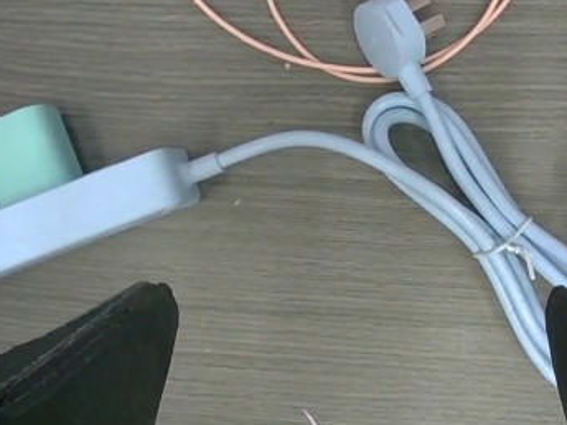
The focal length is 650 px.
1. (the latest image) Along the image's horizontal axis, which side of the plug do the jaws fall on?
Left
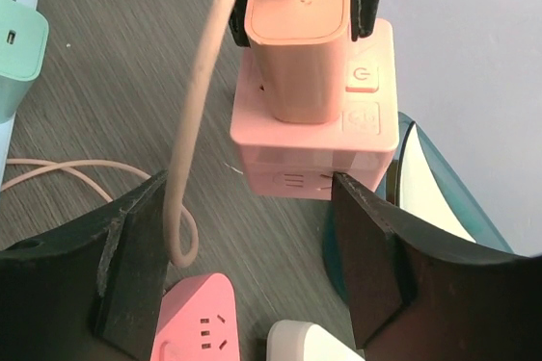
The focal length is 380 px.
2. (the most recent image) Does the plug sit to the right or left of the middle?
Left
